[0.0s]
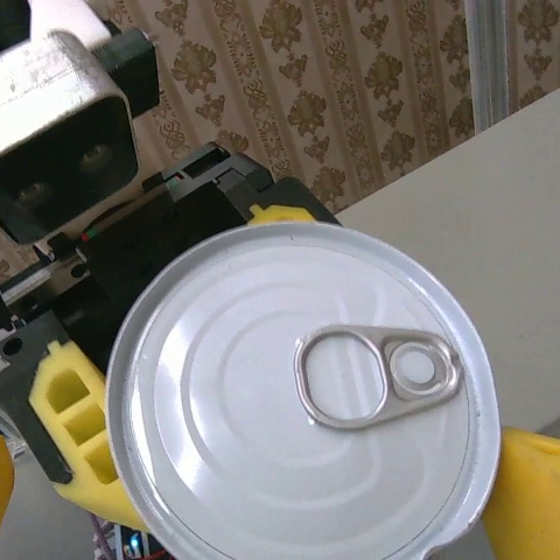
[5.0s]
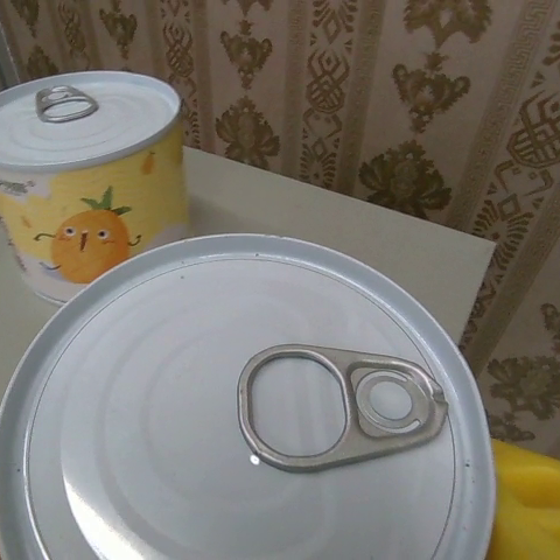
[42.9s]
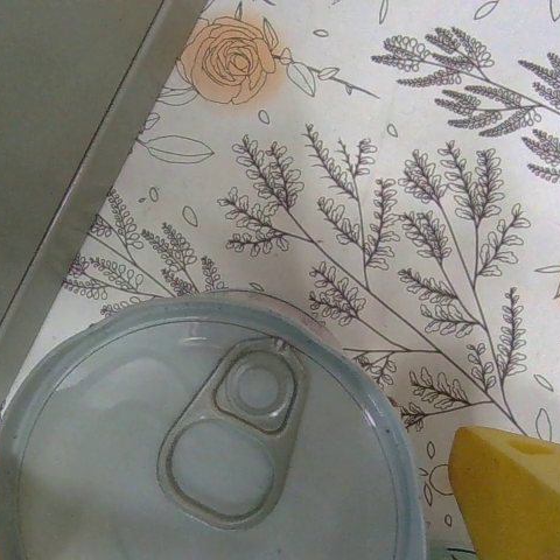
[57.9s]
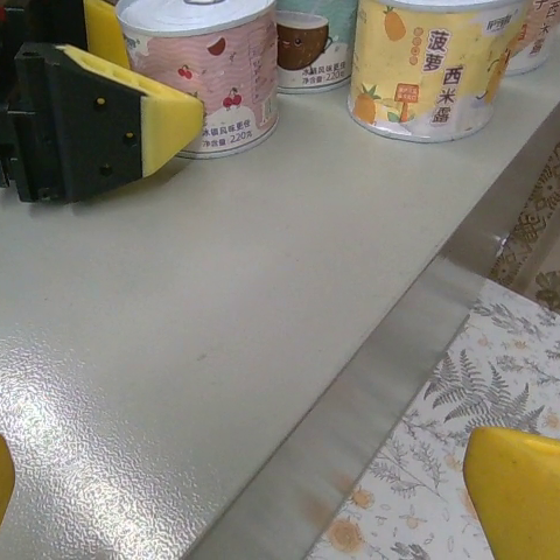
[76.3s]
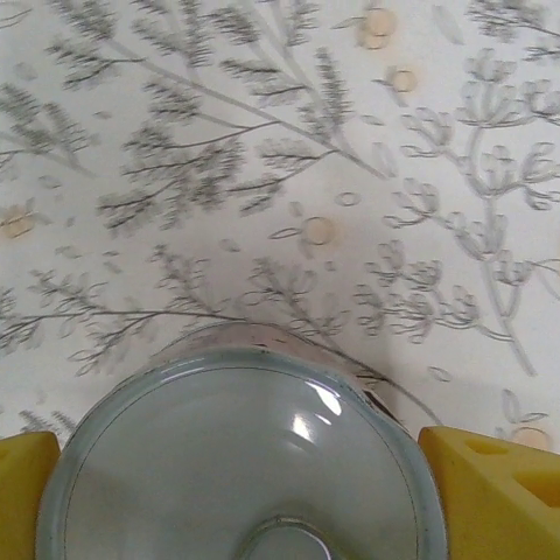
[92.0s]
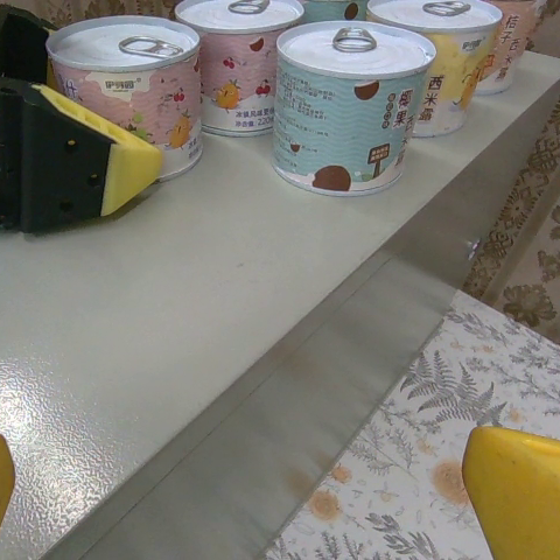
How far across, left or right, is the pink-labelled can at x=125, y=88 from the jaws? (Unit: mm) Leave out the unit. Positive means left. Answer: 48
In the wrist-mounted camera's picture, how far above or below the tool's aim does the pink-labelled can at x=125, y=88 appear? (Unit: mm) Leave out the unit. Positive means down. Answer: -64
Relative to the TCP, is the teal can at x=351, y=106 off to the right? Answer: Yes.
